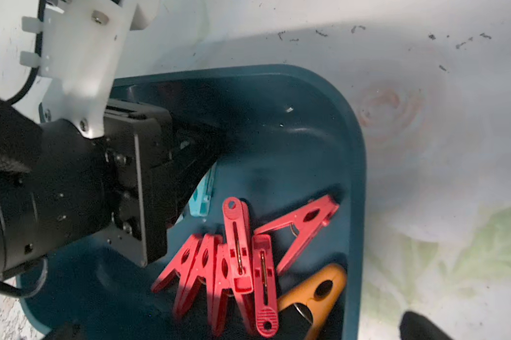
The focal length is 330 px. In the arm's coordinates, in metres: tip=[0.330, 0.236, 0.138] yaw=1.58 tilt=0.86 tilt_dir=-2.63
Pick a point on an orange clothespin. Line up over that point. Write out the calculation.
Orange clothespin: pixel (317, 293)
Spot straight below the gripper: (329, 287)
Gap right in the picture: about -0.008 m
Gap up in the picture: about -0.004 m
Picture right, in the arm's axes = (cos(yaw), sin(yaw)) = (cos(1.58), sin(1.58)) = (-0.009, 1.000)
Picture up, in the arm's axes = (-sin(yaw), cos(yaw)) = (-1.000, -0.009)
Move = gap right * picture right + gap up * picture up = -0.008 * (-0.009, 1.000) + (-0.004) * (-1.000, -0.009) = (0.004, -0.008) m
Target = tip + move = (0.330, 0.236) + (0.004, -0.008) = (0.334, 0.228) m
Length of the move = sqrt(0.004^2 + (-0.008)^2) = 0.009 m
Lined up before the move (within 0.02 m)? 0.009 < 0.02, so yes
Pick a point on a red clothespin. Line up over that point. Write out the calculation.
Red clothespin: pixel (308, 220)
Spot straight below the gripper: (329, 287)
Gap right in the picture: about -0.012 m
Gap up in the picture: about 0.035 m
Picture right, in the arm's axes = (cos(yaw), sin(yaw)) = (cos(1.58), sin(1.58)) = (-0.009, 1.000)
Picture up, in the arm's axes = (-sin(yaw), cos(yaw)) = (-1.000, -0.009)
Move = gap right * picture right + gap up * picture up = -0.012 * (-0.009, 1.000) + 0.035 * (-1.000, -0.009) = (-0.035, -0.012) m
Target = tip + move = (0.330, 0.236) + (-0.035, -0.012) = (0.295, 0.224) m
Length of the move = sqrt((-0.035)^2 + (-0.012)^2) = 0.037 m
Lined up before the move (within 0.02 m)? 0.037 >= 0.02, so no
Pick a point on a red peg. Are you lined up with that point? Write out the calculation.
Red peg: pixel (262, 254)
Spot straight below the gripper: (329, 287)
Gap right in the picture: about -0.043 m
Gap up in the picture: about 0.015 m
Picture right, in the arm's axes = (cos(yaw), sin(yaw)) = (cos(1.58), sin(1.58)) = (-0.009, 1.000)
Picture up, in the arm's axes = (-sin(yaw), cos(yaw)) = (-1.000, -0.009)
Move = gap right * picture right + gap up * picture up = -0.043 * (-0.009, 1.000) + 0.015 * (-1.000, -0.009) = (-0.015, -0.043) m
Target = tip + move = (0.330, 0.236) + (-0.015, -0.043) = (0.315, 0.193) m
Length of the move = sqrt((-0.015)^2 + (-0.043)^2) = 0.046 m
Lined up (within 0.02 m)? 0.046 >= 0.02, so no
